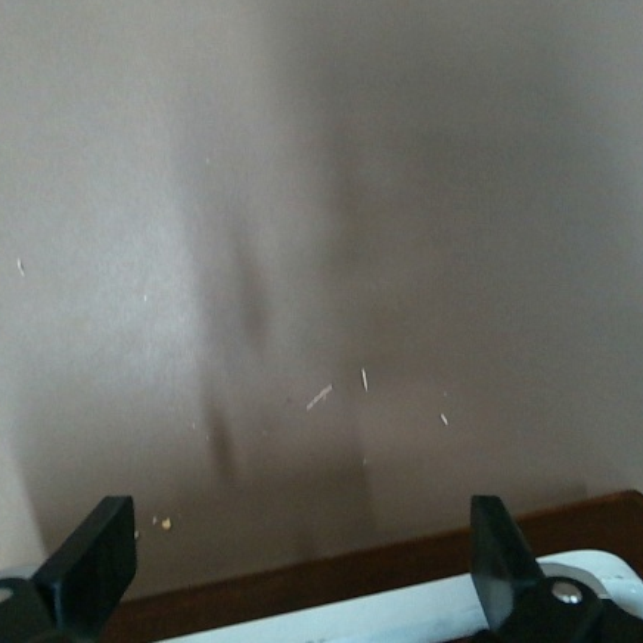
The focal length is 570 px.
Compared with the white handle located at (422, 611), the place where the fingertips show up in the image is higher.
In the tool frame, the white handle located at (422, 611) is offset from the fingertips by 3.7 cm right, 3.9 cm down and 1.2 cm forward.
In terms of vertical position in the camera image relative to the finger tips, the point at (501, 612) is further down.
